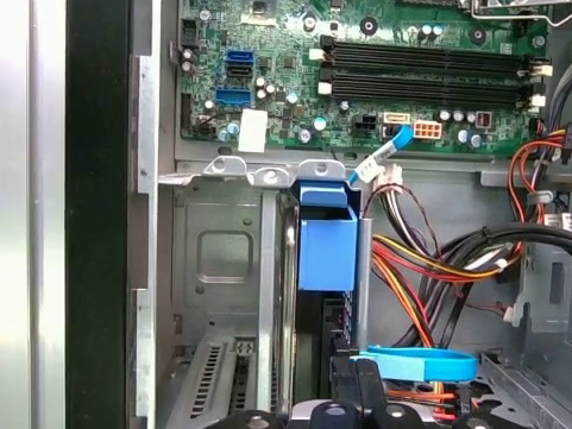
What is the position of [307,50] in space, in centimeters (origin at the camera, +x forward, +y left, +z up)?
(29.9, -1.4, 10.6)

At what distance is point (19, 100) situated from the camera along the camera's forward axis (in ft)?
0.480

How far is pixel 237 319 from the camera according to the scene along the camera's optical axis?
0.330 m

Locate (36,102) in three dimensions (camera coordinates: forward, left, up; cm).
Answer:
(14.6, 7.6, 3.4)

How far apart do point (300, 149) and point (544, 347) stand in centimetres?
21.2

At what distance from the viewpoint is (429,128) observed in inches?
11.79

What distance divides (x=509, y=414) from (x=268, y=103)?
0.236m

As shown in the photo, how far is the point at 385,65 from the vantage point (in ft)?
0.976

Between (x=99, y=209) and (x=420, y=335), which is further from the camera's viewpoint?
(x=420, y=335)

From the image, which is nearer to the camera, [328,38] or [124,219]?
[124,219]

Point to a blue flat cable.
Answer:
(416, 360)

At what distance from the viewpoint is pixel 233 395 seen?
9.74 inches

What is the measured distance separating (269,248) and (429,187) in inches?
7.27

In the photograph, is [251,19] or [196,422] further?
[251,19]

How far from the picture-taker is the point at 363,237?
0.597ft

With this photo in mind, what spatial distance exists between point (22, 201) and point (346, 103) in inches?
7.88

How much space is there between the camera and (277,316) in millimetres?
181

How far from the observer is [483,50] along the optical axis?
30.3cm
